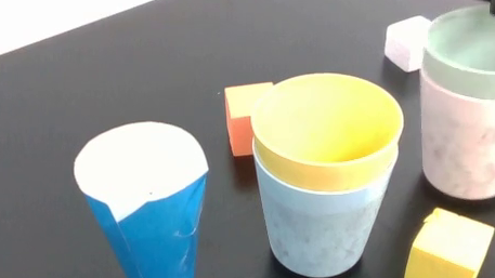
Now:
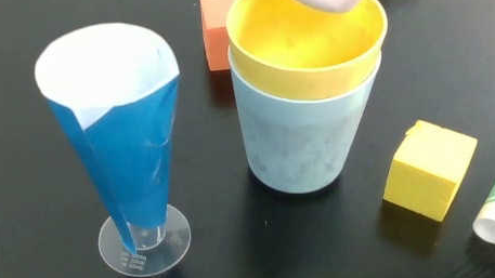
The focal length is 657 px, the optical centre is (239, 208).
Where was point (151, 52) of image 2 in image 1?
[182, 150]
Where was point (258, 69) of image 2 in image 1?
[281, 163]
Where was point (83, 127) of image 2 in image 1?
[117, 219]
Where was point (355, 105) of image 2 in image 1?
[374, 196]
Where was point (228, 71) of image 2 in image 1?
[251, 158]
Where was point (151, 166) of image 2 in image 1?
[179, 254]
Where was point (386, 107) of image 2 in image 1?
[403, 193]
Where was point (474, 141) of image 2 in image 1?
[492, 229]
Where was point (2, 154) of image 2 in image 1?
[34, 236]
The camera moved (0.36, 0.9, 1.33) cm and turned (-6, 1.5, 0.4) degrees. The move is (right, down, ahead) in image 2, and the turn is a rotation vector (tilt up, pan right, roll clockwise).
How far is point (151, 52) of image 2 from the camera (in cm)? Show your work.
In image 1: (182, 150)
Lens distortion: small
Corrected for the turn = (182, 150) rotated by (6, -1.5, -0.4) degrees = (163, 80)
Disparity in y = 80 - 52 = 28 px
Pixels from centre = 80 - 208 = -128 px
Depth = (focal length × move down - pixels from centre × move ahead) / disparity = (657 × 0.9 - (-128) × 1.33) / 28 = (591.3 - (-170.24)) / 28 = 761.54 / 28 = 27.2 cm
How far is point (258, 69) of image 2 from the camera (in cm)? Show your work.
In image 1: (281, 163)
Lens distortion: small
Corrected for the turn = (281, 163) rotated by (6, -1.5, -0.4) degrees = (264, 93)
Disparity in y = 93 - 69 = 24 px
Pixels from centre = 93 - 208 = -115 px
Depth = (focal length × move down - pixels from centre × move ahead) / disparity = (657 × 0.9 - (-115) × 1.33) / 24 = (591.3 - (-152.95)) / 24 = 744.25 / 24 = 31.0 cm
